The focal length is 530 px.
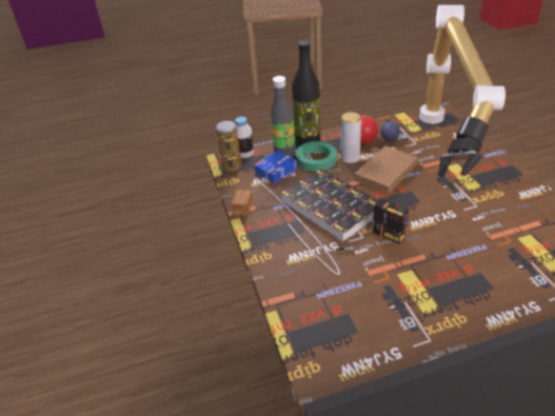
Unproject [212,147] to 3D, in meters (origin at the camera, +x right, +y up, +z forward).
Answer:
(-0.330, 0.309, 2.706)

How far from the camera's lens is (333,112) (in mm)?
2912

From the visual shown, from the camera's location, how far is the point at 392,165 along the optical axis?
1373 millimetres

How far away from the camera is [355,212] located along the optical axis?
1236 millimetres

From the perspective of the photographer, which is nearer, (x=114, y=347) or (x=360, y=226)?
(x=360, y=226)

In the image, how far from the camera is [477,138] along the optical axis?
1.149 meters

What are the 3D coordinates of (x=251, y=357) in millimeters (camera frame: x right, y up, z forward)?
(-83, -483, 1721)

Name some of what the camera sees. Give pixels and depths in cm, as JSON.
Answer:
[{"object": "bottle", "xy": [244, 137], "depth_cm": 144.9}, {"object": "ball", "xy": [390, 131], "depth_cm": 146.9}, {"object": "box", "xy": [390, 220], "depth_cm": 115.5}]

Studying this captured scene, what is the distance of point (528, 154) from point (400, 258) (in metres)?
1.680

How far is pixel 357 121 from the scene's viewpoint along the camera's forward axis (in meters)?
1.352

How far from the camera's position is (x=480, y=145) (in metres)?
1.147

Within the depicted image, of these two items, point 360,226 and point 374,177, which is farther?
point 374,177

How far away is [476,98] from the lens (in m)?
1.188

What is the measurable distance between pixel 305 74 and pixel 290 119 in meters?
0.125

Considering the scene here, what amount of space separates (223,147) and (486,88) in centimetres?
66.2

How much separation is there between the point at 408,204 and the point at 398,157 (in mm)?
174

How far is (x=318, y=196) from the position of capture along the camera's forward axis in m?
1.291
